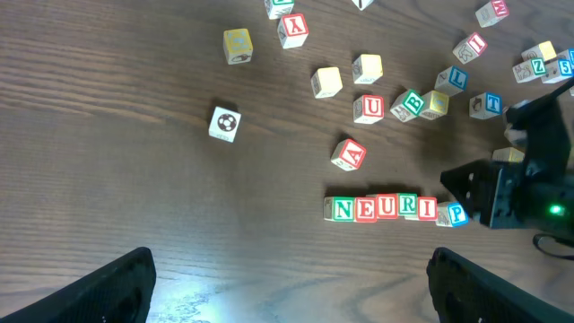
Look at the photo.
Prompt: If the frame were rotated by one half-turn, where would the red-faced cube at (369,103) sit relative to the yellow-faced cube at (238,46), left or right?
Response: left

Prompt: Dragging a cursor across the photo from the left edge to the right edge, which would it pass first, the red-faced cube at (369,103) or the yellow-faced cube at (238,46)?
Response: the yellow-faced cube

